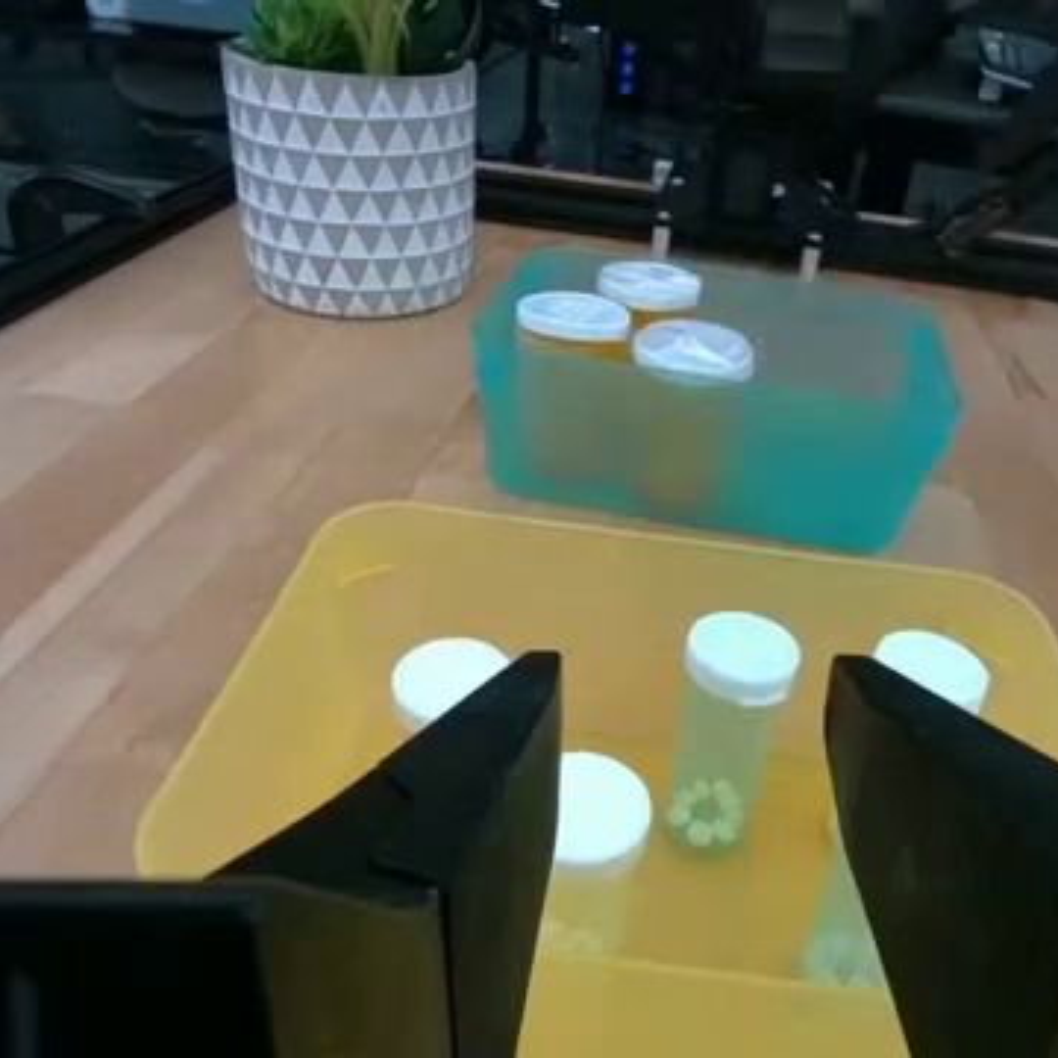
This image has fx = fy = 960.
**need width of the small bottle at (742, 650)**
About 2.1 centimetres across.

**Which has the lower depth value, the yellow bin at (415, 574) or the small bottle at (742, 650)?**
The small bottle is nearer.

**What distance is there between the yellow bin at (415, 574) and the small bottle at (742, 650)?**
~9.4 centimetres

